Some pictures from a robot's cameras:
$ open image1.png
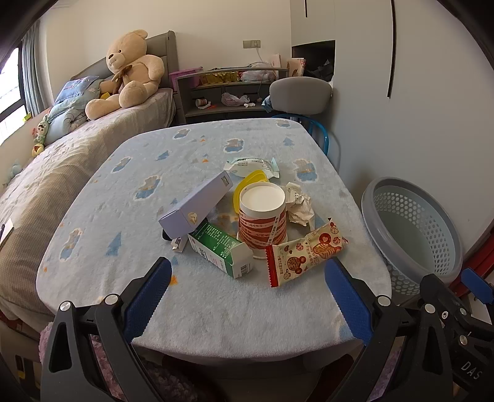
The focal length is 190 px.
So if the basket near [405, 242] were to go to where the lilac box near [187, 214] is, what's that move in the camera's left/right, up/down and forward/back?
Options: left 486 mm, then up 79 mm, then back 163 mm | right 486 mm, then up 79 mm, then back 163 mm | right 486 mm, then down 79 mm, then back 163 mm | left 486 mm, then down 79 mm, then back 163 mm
left 486 mm, then up 79 mm, then back 163 mm
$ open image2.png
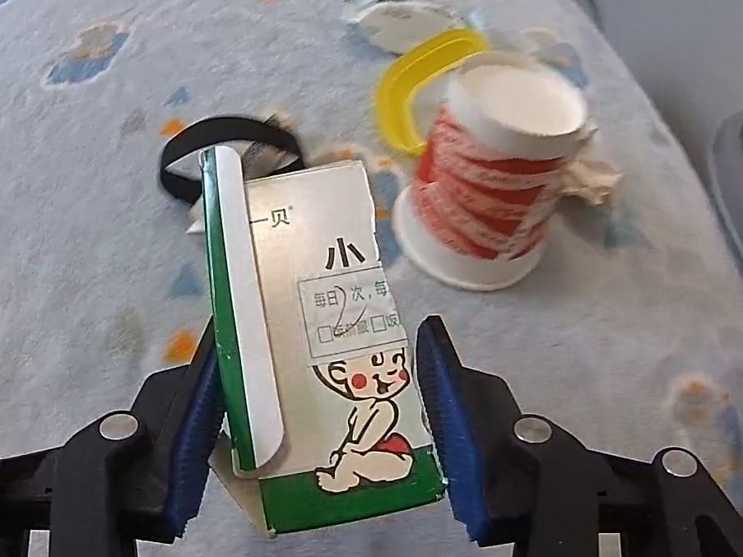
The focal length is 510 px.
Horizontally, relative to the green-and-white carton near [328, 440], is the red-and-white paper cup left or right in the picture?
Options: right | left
right
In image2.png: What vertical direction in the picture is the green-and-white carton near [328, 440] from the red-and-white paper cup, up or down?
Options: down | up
down
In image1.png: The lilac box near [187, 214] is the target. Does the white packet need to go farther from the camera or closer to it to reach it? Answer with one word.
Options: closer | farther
closer
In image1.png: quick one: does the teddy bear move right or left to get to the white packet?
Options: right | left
right
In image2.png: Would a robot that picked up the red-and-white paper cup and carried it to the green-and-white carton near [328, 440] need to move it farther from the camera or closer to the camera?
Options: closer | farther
closer
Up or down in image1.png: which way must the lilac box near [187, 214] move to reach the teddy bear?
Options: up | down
up
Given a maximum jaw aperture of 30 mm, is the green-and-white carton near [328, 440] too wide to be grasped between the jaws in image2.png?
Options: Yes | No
Yes
